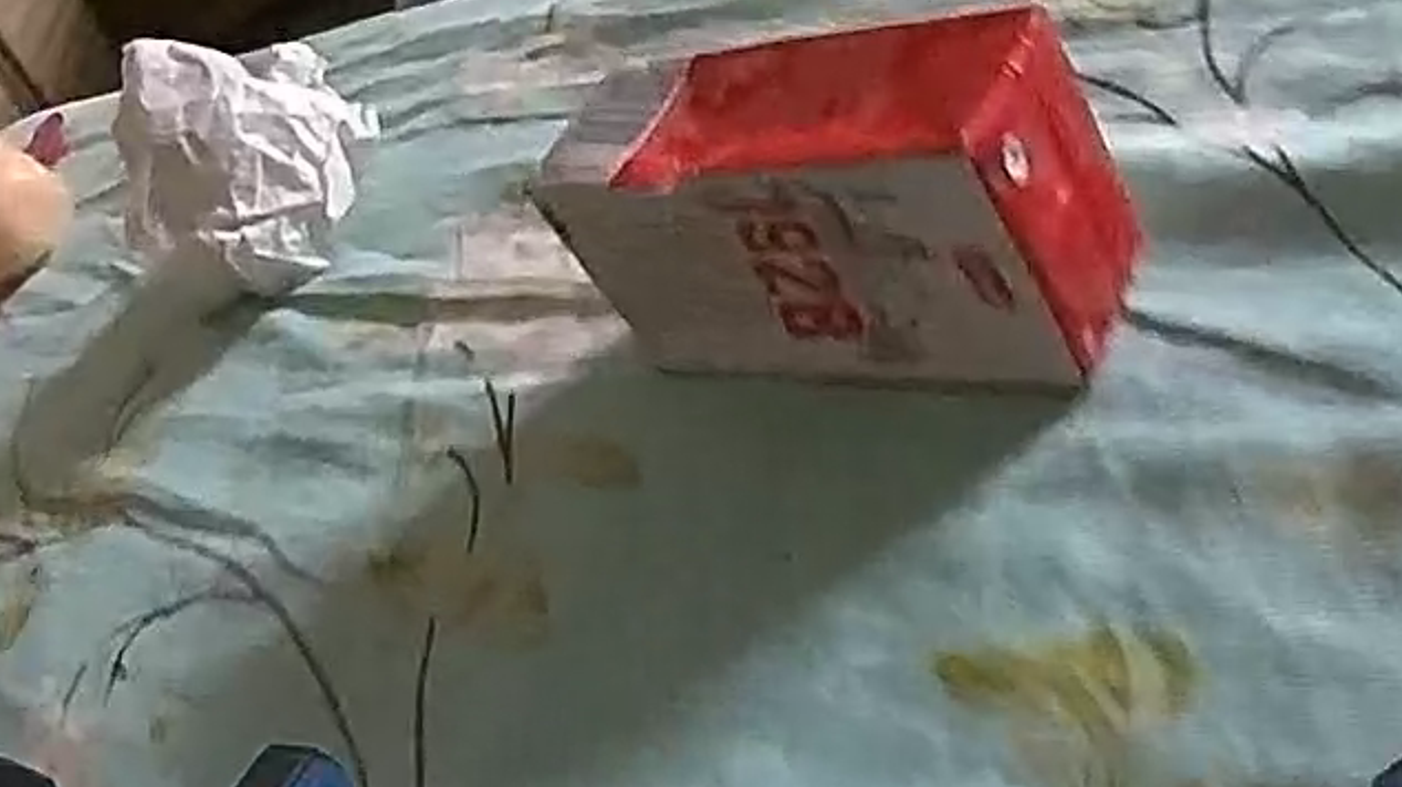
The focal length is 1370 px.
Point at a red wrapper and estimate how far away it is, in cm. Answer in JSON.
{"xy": [885, 200], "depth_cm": 18.2}
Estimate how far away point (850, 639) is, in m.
0.183
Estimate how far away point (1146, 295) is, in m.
0.206
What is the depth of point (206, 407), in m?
0.297
